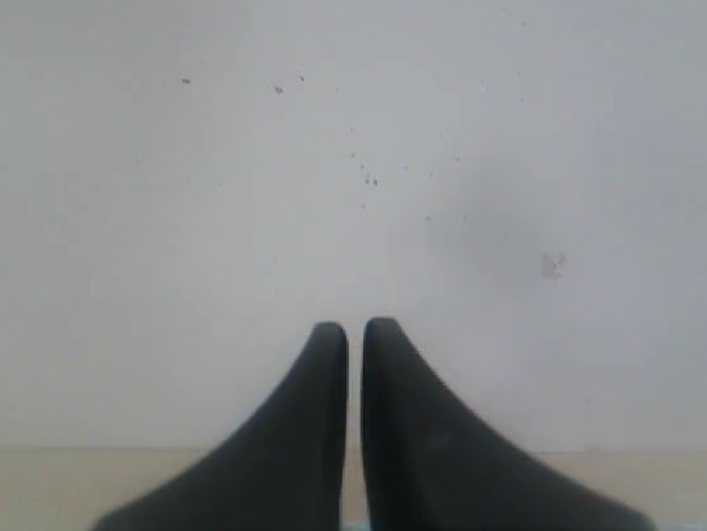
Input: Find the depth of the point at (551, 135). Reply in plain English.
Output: 699 mm or so.
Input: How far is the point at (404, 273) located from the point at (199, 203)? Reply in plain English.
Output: My estimate is 239 mm.
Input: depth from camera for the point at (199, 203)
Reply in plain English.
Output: Estimated at 677 mm.
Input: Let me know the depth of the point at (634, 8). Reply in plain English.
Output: 676 mm from the camera.
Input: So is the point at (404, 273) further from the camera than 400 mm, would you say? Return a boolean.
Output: True
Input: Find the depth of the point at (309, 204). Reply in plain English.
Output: Approximately 688 mm.
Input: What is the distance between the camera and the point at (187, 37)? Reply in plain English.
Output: Around 648 mm.
